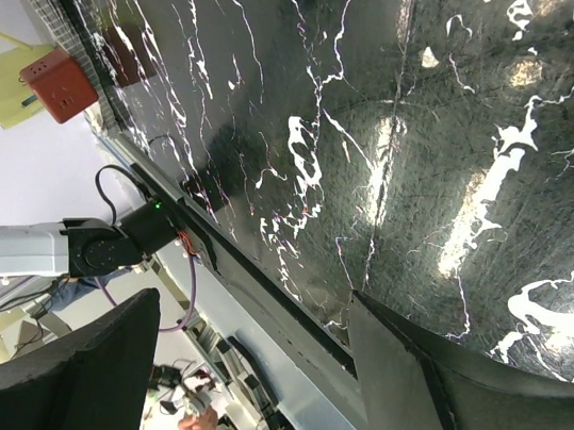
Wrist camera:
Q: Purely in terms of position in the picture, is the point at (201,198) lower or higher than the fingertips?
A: higher
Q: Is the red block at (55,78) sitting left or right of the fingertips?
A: left
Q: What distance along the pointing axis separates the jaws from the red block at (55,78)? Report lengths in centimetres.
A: 35.2
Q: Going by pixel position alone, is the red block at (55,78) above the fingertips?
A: yes
